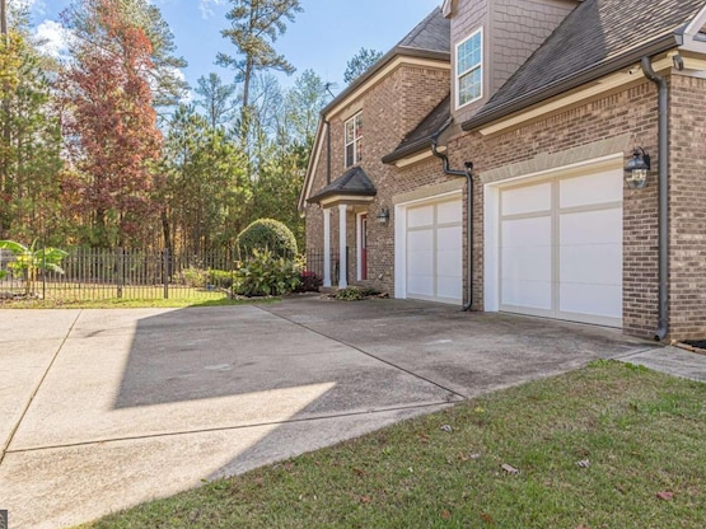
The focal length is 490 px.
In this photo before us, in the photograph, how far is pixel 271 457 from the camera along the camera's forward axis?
3033 mm

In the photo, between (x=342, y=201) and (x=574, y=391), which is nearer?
(x=574, y=391)

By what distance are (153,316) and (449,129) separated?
732 cm

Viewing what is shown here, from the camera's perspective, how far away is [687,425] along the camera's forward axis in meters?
3.48

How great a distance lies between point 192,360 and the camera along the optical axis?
571 cm

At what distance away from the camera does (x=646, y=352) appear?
5.76 m

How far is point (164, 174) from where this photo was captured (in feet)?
72.5

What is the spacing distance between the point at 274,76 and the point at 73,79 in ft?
42.3

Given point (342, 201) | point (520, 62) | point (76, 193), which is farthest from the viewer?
point (76, 193)

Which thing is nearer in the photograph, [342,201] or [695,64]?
[695,64]

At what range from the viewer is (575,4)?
34.5ft

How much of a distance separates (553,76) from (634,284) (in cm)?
348

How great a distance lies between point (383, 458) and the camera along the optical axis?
299 centimetres

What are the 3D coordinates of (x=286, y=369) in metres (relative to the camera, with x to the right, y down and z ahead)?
(-0.72, 1.13, 5.23)

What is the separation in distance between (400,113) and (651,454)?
1084 centimetres

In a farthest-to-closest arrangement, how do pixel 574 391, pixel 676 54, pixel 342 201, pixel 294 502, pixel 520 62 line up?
pixel 342 201 → pixel 520 62 → pixel 676 54 → pixel 574 391 → pixel 294 502

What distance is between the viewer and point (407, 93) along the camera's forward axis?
12495 millimetres

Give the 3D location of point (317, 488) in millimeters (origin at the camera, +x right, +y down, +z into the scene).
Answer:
(-194, 1208, 2616)

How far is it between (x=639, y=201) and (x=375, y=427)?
528 cm

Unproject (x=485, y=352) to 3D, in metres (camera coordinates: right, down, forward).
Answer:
(1.58, 1.06, 5.91)

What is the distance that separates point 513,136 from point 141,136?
1686cm

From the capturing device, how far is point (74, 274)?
54.4 ft

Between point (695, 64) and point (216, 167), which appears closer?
point (695, 64)
